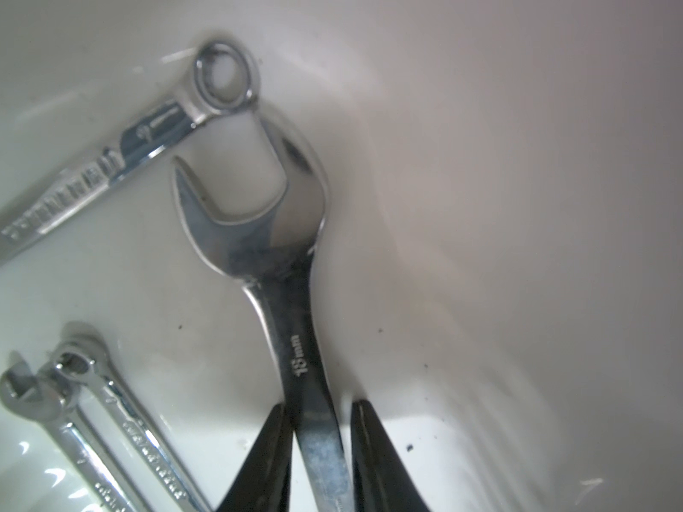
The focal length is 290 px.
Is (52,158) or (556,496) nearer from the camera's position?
(52,158)

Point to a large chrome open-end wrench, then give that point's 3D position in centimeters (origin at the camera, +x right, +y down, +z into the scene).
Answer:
(299, 345), at (-1.2, 2.3, 7.8)

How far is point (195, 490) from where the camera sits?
0.331ft

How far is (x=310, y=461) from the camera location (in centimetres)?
9.1

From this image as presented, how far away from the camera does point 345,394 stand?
8.7 cm

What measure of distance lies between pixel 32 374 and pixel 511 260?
0.458 ft

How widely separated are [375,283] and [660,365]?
3.44 inches

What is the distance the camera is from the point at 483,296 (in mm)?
79

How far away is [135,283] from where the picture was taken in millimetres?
73

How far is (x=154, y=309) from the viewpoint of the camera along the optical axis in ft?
0.248

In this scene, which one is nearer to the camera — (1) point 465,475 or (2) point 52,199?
(2) point 52,199

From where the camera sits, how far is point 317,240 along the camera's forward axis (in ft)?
0.230

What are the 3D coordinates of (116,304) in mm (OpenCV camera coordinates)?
(-61, 12, 74)

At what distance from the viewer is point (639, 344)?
3.39 inches

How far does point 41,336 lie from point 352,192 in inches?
3.75

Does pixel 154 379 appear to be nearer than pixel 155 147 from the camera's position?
No

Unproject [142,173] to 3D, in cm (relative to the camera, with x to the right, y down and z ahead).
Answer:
(-4.6, -1.8, 6.3)

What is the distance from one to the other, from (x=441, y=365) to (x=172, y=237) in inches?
3.17
